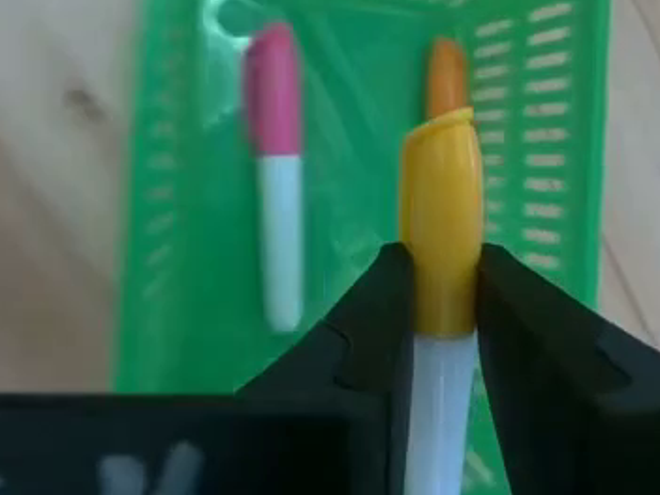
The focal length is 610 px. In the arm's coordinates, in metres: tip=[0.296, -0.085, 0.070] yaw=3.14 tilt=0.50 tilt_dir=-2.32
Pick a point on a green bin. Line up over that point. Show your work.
Green bin: pixel (365, 102)
Going straight down, the gripper lands at: (325, 221)
Offset right in the image ~ 0.013 m
Offset up in the image ~ 0.037 m
Image right, in the arm's axes = (cos(yaw), sin(yaw)) = (cos(3.14), sin(3.14)) = (-1.000, 0.002)
Image up, in the arm's axes = (-sin(yaw), cos(yaw)) = (-0.002, -1.000)
Move = offset right * image right + offset up * image up = 0.013 * (-1.000, 0.002) + 0.037 * (-0.002, -1.000) = (-0.013, -0.037) m
Target = tip + move = (0.296, -0.085) + (-0.013, -0.037) = (0.283, -0.122) m
Length of the move = sqrt((-0.013)**2 + (-0.037)**2) = 0.039 m
Lined up before moving (within 0.02 m)? 0.039 >= 0.02, so no
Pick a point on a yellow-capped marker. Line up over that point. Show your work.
Yellow-capped marker: pixel (440, 224)
Going straight down, the gripper lands at: (325, 221)
Offset right in the image ~ -0.006 m (as if seen from straight overhead; perspective puts the point's pixel right of the landing spot)
Offset up in the image ~ 0.009 m
Image right, in the arm's axes = (cos(yaw), sin(yaw)) = (cos(3.14), sin(3.14)) = (-1.000, 0.002)
Image up, in the arm's axes = (-sin(yaw), cos(yaw)) = (-0.002, -1.000)
Move = offset right * image right + offset up * image up = -0.006 * (-1.000, 0.002) + 0.009 * (-0.002, -1.000) = (0.006, -0.009) m
Target = tip + move = (0.296, -0.085) + (0.006, -0.009) = (0.302, -0.094) m
Length of the move = sqrt(0.006**2 + (-0.009)**2) = 0.011 m
Lined up before moving (within 0.02 m)? 0.011 < 0.02, so yes
